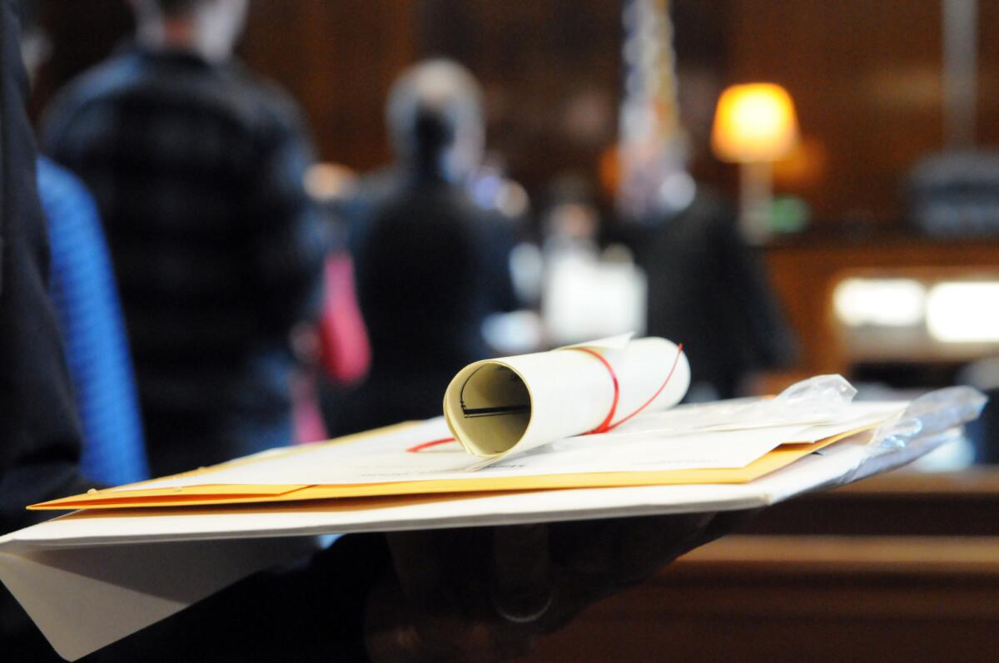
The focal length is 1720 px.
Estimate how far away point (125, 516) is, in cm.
80.3
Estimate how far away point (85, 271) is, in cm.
117.1
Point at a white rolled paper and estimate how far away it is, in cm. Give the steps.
Position in the image: (559, 393)
Edges: (445, 419), (688, 363)
Size in the image = √((688 − 445)² + (419 − 363)²) = 249 px
Physical size ≈ 12.4 cm
Depth = focal length × physical size / size in the image = 1720 × 12.4 / 249 = 85.7 cm
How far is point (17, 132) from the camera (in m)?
0.867
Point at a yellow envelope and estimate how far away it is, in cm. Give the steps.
Position in the image: (400, 490)
Edges: (34, 508), (855, 430)
Size in the image = √((855 − 34)² + (508 − 430)²) = 825 px
Physical size ≈ 38.2 cm
Depth = focal length × physical size / size in the image = 1720 × 38.2 / 825 = 79.6 cm
